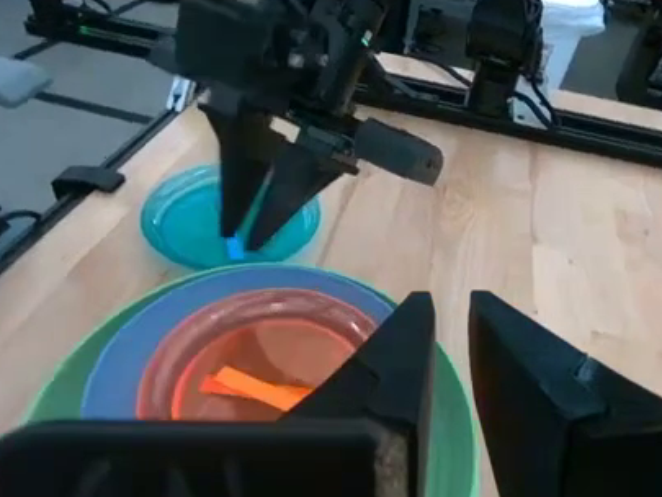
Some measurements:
Going 60 millimetres along the direction the fingers point: short of the green plate @ (453, 484) still? yes
Estimate how far the green plate @ (453, 484) sits to the left or right of the gripper tips. Measure in mm. Write numbers in words. right by twenty-one millimetres
you need to point at the green plate @ (453, 484) - up or down in your camera picture? down
